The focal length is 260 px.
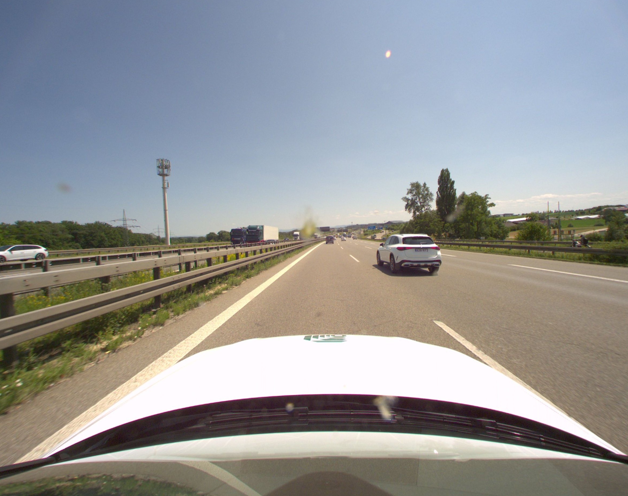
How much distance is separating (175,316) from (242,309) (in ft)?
4.18

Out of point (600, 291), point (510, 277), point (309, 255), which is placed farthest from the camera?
point (309, 255)

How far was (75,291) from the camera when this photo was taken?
21.4ft

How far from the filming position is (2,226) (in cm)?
4013

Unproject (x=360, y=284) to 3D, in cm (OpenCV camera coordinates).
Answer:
(152, 115, 847)

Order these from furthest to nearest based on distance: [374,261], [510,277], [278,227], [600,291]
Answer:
[278,227] > [374,261] > [510,277] > [600,291]

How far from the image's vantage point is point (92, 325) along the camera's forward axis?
14.2ft

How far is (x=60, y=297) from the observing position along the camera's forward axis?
5730 millimetres

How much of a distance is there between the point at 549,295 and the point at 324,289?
564cm

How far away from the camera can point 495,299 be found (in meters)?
6.08

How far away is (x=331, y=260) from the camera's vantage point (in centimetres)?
1705

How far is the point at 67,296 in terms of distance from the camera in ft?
18.2

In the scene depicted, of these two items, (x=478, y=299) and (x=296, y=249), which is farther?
(x=296, y=249)

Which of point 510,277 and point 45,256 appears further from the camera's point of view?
point 45,256

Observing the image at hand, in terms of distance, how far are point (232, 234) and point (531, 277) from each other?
160 ft

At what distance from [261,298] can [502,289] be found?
655 cm

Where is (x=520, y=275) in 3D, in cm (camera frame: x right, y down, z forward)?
(768, 100, 951)

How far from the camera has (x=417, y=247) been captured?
29.3 ft

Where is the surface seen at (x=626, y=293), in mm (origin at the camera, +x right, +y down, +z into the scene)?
(7862, 1126, 6378)

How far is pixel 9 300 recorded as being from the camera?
325cm

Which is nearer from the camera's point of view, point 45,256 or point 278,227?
point 45,256

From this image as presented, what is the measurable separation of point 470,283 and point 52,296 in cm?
1057

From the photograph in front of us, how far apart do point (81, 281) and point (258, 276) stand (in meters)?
6.60
